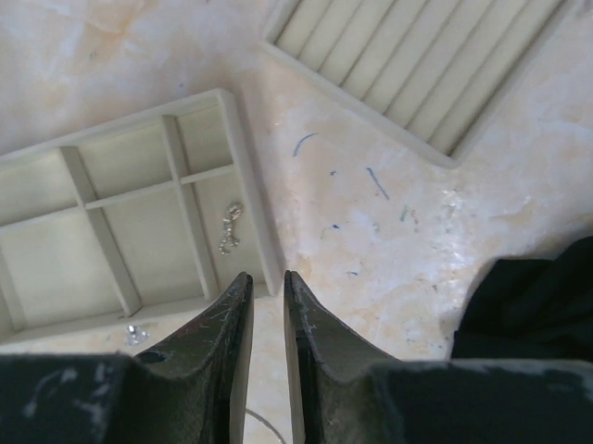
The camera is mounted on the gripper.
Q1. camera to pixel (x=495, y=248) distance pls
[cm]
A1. about 25.8 cm

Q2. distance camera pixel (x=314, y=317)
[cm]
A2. about 9.9 cm

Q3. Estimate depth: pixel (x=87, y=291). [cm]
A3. about 29.6 cm

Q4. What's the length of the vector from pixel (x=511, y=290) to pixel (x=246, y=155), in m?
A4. about 0.185 m

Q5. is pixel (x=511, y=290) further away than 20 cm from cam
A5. yes

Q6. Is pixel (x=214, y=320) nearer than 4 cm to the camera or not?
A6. no

